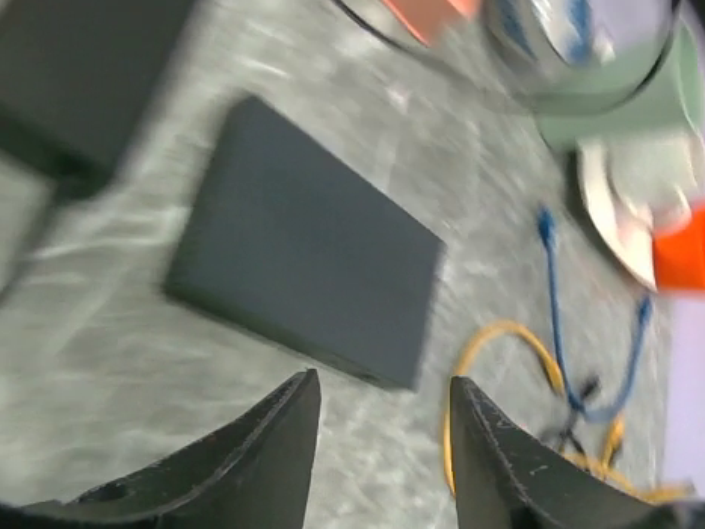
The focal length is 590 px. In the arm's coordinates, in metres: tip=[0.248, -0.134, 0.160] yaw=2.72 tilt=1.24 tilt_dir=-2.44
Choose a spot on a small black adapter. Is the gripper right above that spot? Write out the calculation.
Small black adapter: pixel (61, 79)
Going straight down, the gripper lands at: (106, 388)
Gap right in the image ≈ -0.042 m
Gap up in the image ≈ 0.104 m
Image right, in the arm's axes = (cos(yaw), sin(yaw)) = (cos(2.72), sin(2.72)) = (-0.912, 0.409)
Image up, in the arm's axes = (-sin(yaw), cos(yaw)) = (-0.409, -0.912)
Move = gap right × image right + gap up × image up = -0.042 × (-0.912, 0.409) + 0.104 × (-0.409, -0.912) = (-0.004, -0.112) m
New position = tip + move = (0.248, -0.134) + (-0.004, -0.112) = (0.244, -0.246) m
Distance to move = √((-0.004)² + (-0.112)²) = 0.112 m
Lined up (within 0.02 m)? 0.112 ≥ 0.02, so no
